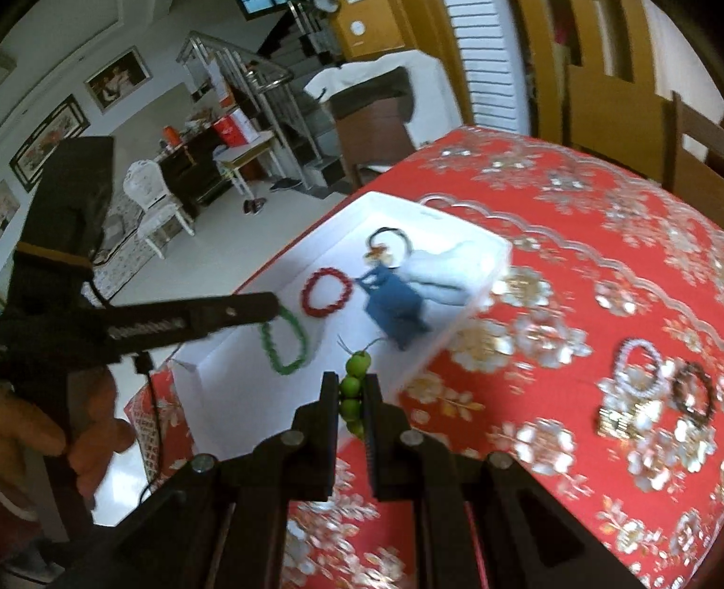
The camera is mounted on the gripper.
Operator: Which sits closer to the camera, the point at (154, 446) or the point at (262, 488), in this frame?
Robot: point at (262, 488)
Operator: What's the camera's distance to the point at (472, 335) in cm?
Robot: 24.0
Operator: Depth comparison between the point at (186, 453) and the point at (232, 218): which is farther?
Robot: point at (232, 218)
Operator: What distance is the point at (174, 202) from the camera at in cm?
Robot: 232.1
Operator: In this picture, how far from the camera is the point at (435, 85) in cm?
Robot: 73.5
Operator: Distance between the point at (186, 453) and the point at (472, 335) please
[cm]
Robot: 31.7
